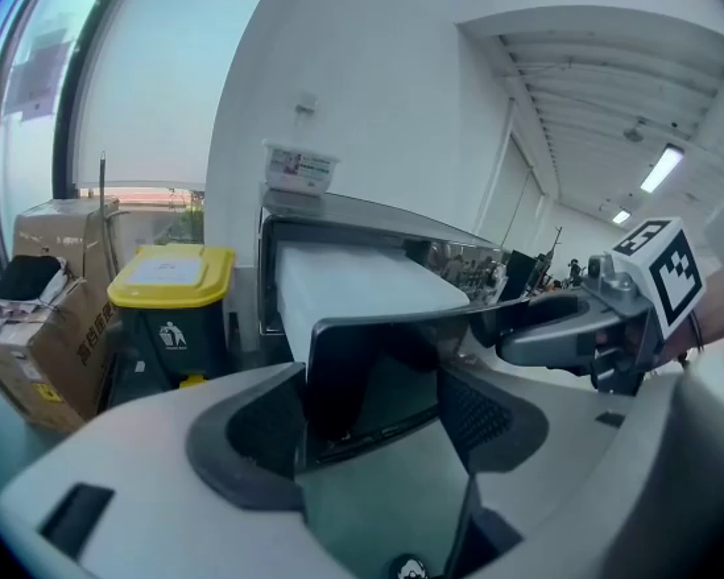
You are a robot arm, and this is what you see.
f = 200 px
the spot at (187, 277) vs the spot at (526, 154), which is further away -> The spot at (526, 154).
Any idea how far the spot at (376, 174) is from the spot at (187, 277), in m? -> 1.03 m.
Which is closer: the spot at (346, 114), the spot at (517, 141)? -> The spot at (346, 114).
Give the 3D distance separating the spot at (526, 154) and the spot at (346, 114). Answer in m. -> 3.24 m.
